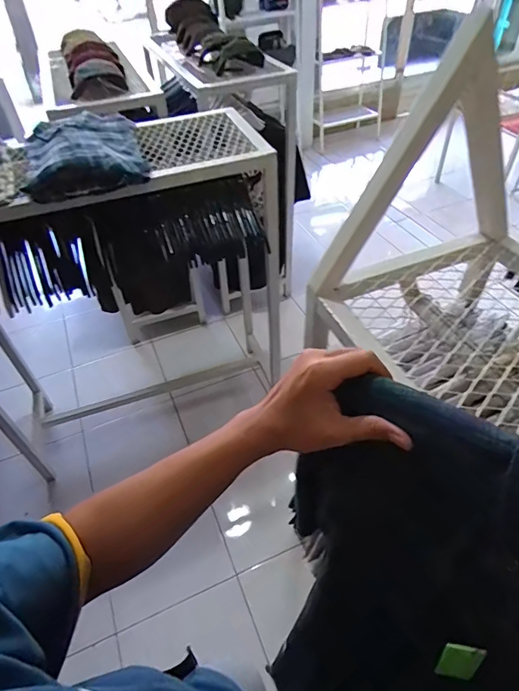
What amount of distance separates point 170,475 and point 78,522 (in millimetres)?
94

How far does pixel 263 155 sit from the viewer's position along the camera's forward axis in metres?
1.09

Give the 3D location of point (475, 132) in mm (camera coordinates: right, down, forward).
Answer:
(309, -305, 608)

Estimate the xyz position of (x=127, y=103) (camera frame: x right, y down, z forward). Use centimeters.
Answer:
(-45.9, -84.1, 147.8)

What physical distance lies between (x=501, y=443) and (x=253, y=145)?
1068mm

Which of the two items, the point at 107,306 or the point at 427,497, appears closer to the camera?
the point at 427,497

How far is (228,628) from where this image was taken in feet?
4.35

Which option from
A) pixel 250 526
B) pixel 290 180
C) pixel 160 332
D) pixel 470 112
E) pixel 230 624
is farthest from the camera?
pixel 160 332

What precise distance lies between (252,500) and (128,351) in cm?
101.3

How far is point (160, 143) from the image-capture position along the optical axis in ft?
3.85

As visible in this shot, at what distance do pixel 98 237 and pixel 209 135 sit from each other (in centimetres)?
44.6

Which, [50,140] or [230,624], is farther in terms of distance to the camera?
[230,624]

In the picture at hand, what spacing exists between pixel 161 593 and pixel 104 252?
113.1 cm

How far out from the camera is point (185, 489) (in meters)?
0.41

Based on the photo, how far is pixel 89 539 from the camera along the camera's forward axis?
1.314 ft

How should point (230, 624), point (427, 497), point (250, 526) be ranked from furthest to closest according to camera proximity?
point (250, 526)
point (230, 624)
point (427, 497)

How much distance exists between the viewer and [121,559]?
413mm

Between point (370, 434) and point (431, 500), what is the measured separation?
6.7cm

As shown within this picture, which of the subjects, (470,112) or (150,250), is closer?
(470,112)

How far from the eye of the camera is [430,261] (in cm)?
73.4

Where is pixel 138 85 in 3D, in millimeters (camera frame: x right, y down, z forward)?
(-481, -1036, 1694)

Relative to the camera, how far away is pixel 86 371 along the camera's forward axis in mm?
2076

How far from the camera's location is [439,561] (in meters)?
0.34
